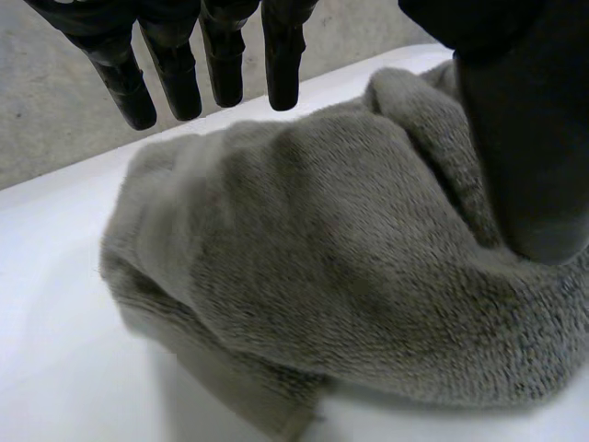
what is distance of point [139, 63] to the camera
64.8 centimetres
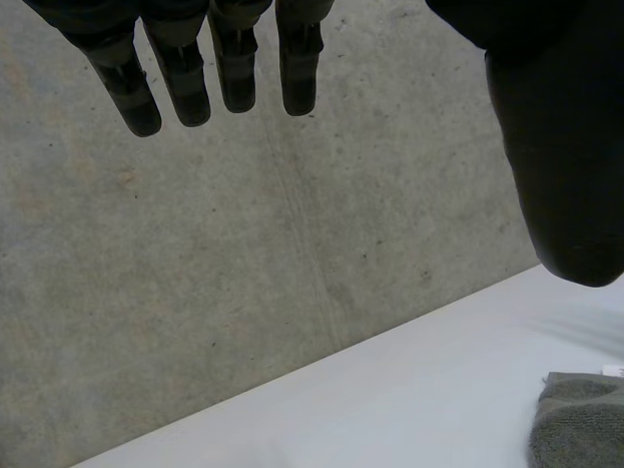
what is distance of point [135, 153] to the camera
62.8 centimetres
